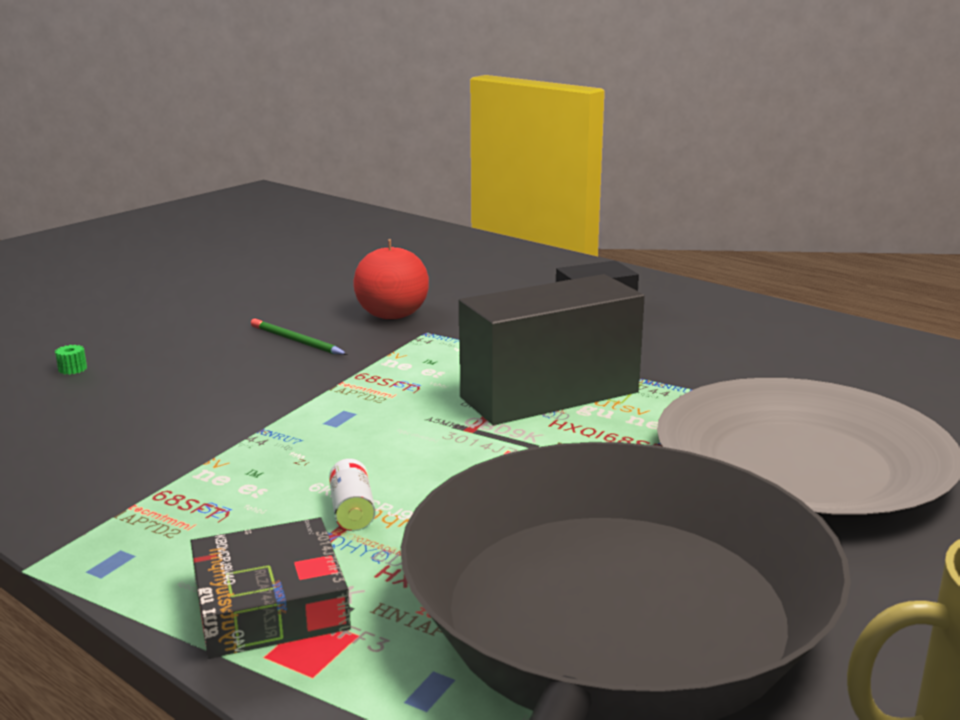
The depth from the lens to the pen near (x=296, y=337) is 970 mm.
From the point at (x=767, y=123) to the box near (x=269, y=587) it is 3501 mm.
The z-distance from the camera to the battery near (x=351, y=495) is 669 mm.
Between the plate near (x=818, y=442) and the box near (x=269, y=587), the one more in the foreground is the box.
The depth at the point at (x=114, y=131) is 3913 mm.
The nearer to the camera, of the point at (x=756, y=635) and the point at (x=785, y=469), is the point at (x=756, y=635).
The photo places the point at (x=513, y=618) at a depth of 588 mm.
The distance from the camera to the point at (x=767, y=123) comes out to 3749 mm.
